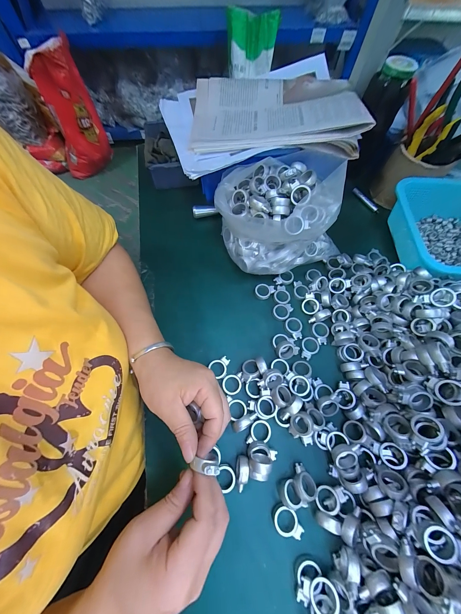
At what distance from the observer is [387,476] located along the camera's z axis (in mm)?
242

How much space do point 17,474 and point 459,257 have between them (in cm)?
60.7

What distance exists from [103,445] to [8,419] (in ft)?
0.270

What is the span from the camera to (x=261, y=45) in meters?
0.959

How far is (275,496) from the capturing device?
254 mm

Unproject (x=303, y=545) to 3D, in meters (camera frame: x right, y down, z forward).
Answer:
(0.079, 0.258, 0.235)

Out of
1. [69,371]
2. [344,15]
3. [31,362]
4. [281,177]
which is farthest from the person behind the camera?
[344,15]

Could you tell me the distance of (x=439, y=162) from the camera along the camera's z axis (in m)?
0.355

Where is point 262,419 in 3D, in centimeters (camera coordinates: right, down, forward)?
(4.1, 14.3, 27.4)

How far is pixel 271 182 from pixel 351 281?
0.642 ft

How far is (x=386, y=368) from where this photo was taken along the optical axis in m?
0.293

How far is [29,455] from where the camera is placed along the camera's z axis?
0.141 meters

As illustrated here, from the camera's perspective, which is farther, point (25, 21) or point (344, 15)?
point (25, 21)

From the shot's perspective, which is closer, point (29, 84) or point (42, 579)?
point (42, 579)

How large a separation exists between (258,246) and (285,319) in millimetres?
117

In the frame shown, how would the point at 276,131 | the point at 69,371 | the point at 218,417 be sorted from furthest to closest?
the point at 276,131 → the point at 218,417 → the point at 69,371

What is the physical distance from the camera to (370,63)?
35.3 cm

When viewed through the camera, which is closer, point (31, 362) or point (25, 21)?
point (31, 362)

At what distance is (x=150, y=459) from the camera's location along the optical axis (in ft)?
0.860

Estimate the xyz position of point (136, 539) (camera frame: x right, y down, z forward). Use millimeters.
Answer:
(-73, 182, 170)

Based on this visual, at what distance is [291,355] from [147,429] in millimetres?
214

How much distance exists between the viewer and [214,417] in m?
0.206

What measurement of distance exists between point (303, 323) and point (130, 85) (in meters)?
2.720
